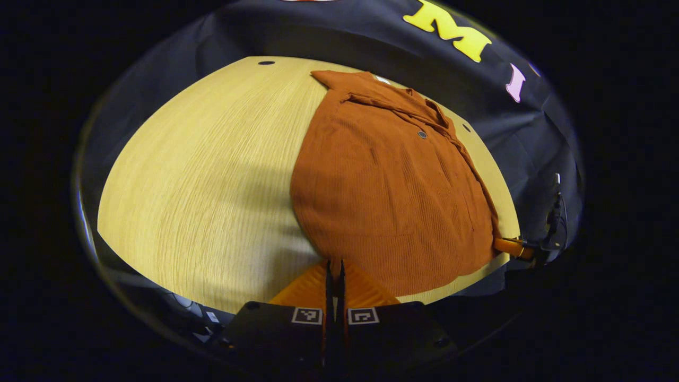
<question>Compared with the wooden table @ <212, 175>, is the rust-orange garment @ <392, 186> farther from the camera? Return a boolean.</question>
<answer>true</answer>
<question>Guess how far the point at <366, 141> is from the lens. A rough figure will do.</question>
<answer>approx. 0.23 m</answer>
<question>From the camera, how far is the point at <367, 244>? A rough figure will do.</question>
<answer>approx. 0.16 m</answer>
<question>How far does the camera sit from the point at <236, 185>? A rough figure will do.</question>
<answer>approx. 0.15 m</answer>
